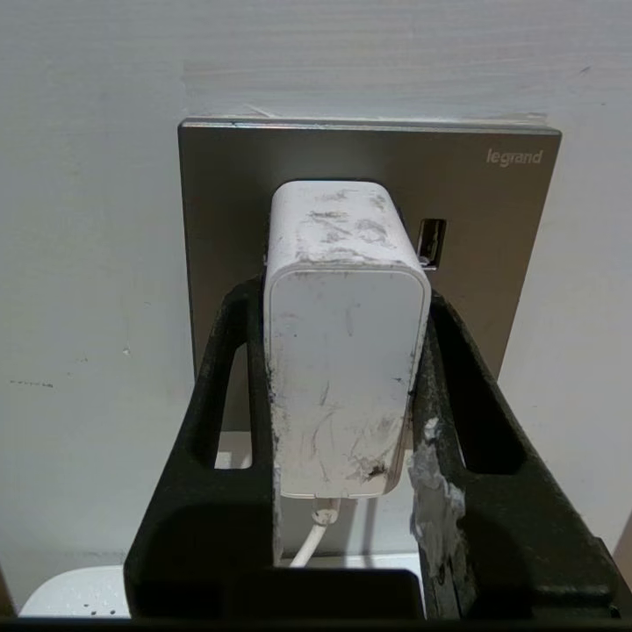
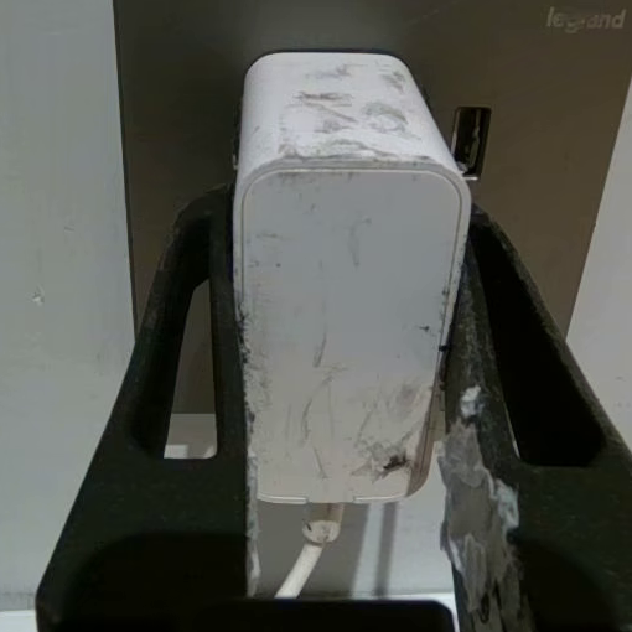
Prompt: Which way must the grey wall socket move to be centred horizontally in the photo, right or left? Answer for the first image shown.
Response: Left

